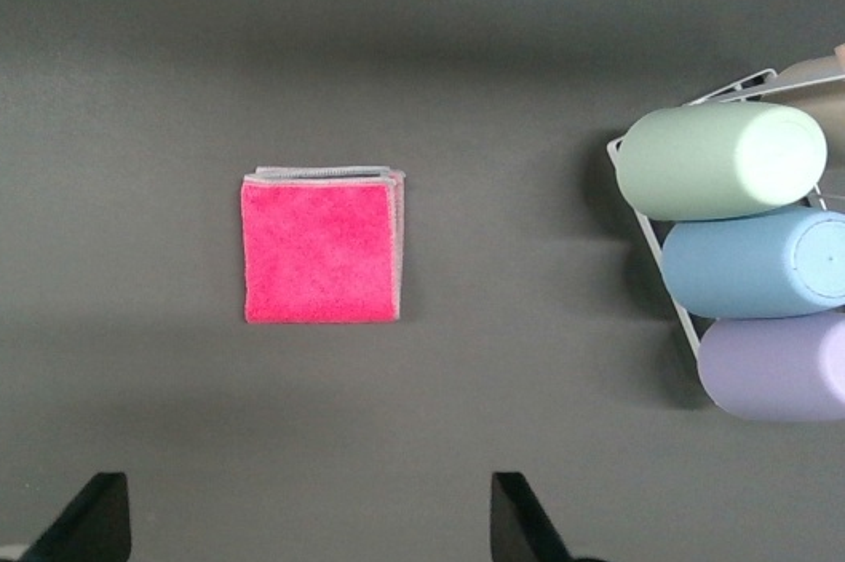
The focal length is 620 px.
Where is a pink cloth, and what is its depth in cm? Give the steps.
Position in the image: (321, 232)
Opposite edges: (245, 245), (401, 245)
Size in pixels = 401 - 245 = 156 px
Actual size ≈ 12.2 cm
Distance from the camera = focal length × actual size / size in pixels = 620 × 12.2 / 156 = 48.5 cm
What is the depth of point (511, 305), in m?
0.496
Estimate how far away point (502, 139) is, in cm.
48.0
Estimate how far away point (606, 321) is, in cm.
49.6
